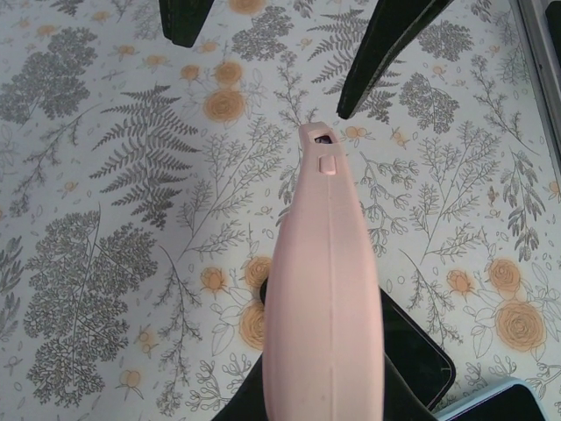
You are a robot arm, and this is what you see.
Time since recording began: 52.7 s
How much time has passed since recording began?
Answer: 52.7 seconds
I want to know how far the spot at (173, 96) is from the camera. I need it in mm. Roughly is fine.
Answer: 391 millimetres
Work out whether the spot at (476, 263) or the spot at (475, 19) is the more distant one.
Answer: The spot at (475, 19)
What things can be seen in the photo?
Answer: Pink object, dark gripper fingers, phone-like items, patterned surface
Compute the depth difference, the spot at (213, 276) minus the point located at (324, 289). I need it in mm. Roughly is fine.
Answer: 249 millimetres
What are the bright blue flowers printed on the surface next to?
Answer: The printed flowers are orange-yellow rather than bright blue, and they sit among grey leaves and ferns.
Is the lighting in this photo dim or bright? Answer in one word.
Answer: Dim
